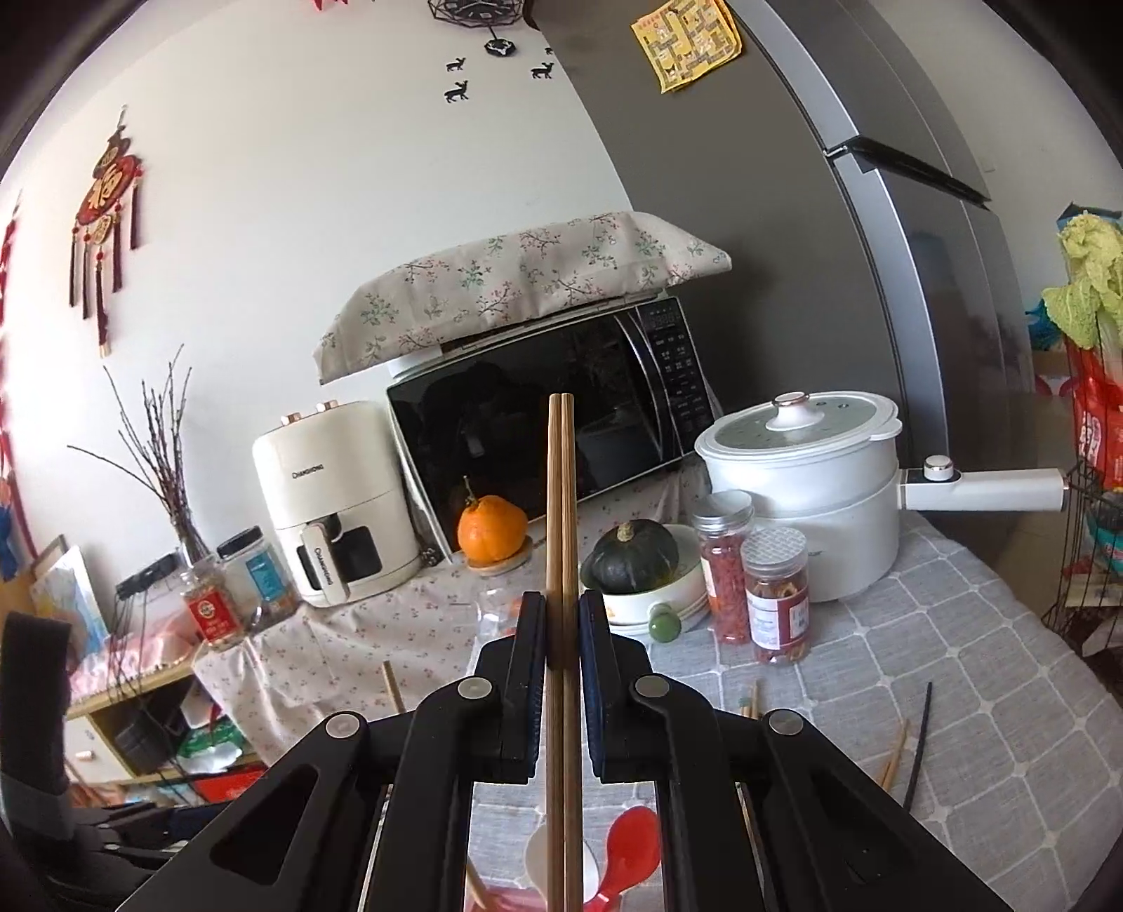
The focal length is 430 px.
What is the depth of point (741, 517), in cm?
34.8
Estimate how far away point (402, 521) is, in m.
0.629
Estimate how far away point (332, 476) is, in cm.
55.1
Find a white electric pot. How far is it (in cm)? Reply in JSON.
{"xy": [816, 460], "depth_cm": 32.4}
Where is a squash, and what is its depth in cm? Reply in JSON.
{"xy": [493, 527], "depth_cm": 44.9}
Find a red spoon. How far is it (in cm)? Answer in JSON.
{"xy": [633, 834], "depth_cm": 12.6}
